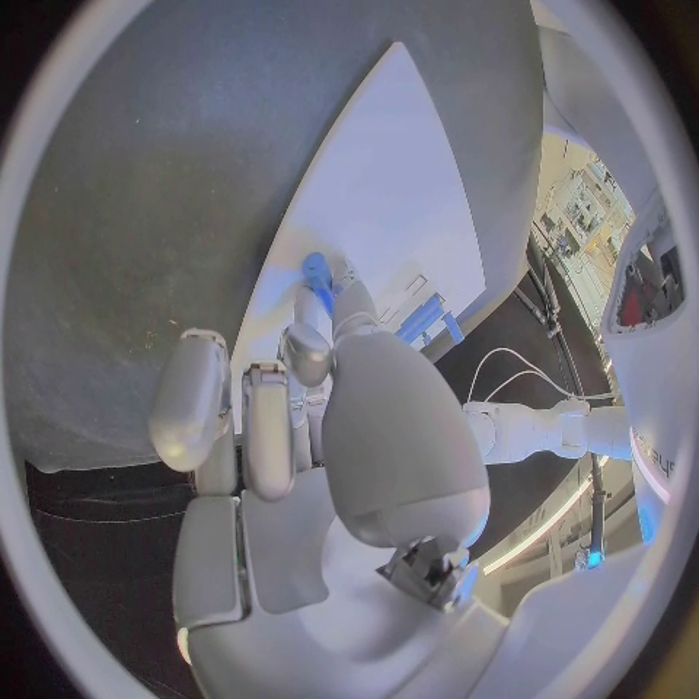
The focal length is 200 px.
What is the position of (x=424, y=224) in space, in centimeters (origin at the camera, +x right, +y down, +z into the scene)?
(6.0, -7.3, 12.6)

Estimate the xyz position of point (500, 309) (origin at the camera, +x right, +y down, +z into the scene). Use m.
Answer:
(0.603, -0.120, 0.601)

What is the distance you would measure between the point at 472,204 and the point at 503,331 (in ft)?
2.221

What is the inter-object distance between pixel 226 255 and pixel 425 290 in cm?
16.9

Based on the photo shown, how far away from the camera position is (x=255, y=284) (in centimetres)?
10.6

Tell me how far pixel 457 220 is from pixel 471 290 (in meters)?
0.192

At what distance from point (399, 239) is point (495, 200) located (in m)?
0.129

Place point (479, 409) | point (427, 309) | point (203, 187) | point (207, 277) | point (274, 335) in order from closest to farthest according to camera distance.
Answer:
point (203, 187) < point (207, 277) < point (274, 335) < point (427, 309) < point (479, 409)

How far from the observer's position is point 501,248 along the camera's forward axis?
22.7 cm

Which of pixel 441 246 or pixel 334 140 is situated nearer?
pixel 334 140

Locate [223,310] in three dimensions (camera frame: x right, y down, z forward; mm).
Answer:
(-74, -19, 108)

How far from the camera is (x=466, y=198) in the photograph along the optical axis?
12.3 centimetres

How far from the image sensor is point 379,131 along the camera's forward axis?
0.067 meters

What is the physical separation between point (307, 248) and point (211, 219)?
2.00 inches

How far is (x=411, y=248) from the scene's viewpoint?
0.458 feet

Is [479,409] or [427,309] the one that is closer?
[427,309]

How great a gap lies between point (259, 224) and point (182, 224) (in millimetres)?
37

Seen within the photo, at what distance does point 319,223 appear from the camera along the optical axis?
9.3 centimetres

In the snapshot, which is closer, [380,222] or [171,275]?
[171,275]

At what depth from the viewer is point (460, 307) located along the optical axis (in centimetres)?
32.8

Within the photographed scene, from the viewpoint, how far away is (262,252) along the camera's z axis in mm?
95

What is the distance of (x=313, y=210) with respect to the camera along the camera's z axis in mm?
86

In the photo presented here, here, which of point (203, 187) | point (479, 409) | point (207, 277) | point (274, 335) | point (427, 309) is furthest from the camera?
point (479, 409)
